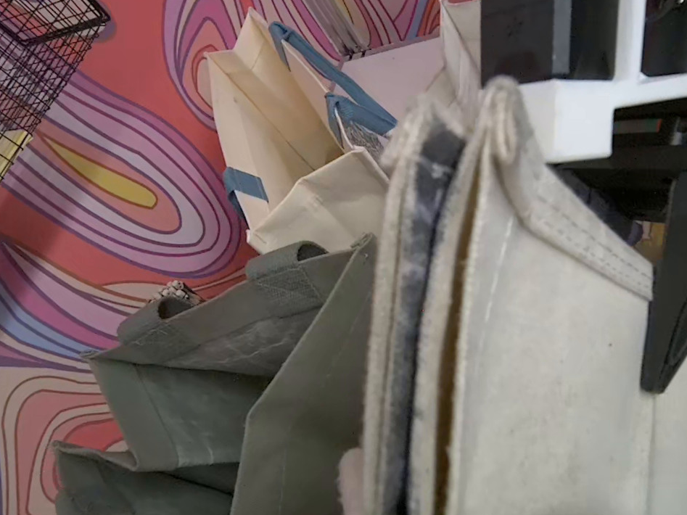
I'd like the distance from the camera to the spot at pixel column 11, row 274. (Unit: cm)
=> 57.4cm.
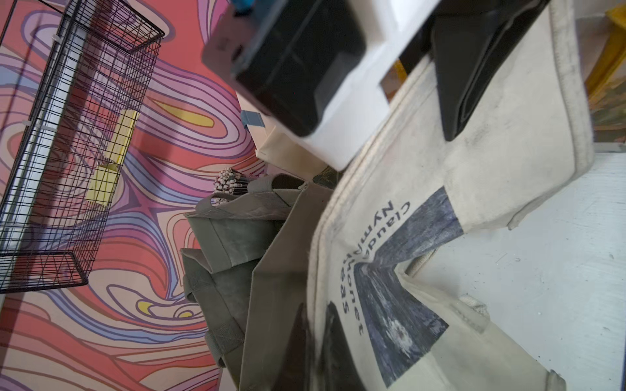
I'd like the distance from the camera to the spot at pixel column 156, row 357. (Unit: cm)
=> 53.9cm.
